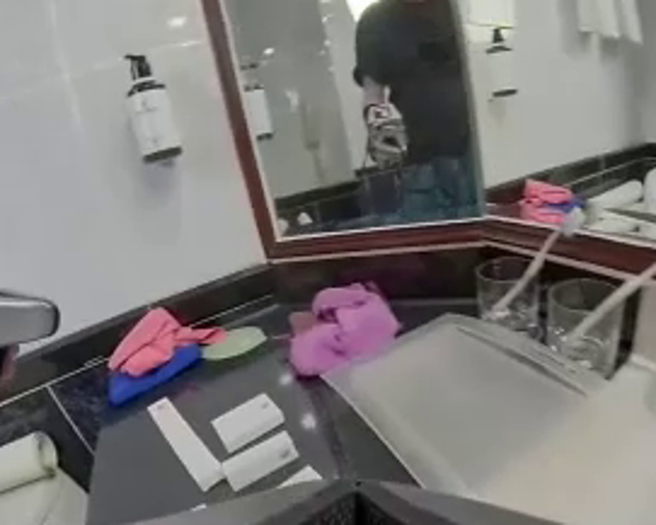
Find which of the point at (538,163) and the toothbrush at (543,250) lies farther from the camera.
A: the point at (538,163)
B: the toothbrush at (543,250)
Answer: A
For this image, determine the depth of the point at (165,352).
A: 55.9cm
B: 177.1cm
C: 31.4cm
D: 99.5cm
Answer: A
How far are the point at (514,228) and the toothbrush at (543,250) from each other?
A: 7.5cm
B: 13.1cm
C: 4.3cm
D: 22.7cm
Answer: A
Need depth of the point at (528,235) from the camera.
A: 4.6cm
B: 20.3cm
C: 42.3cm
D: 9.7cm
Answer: C
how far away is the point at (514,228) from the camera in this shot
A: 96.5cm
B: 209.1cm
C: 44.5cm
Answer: C
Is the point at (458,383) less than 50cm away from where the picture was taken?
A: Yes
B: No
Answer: A
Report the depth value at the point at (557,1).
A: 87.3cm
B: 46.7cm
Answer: A
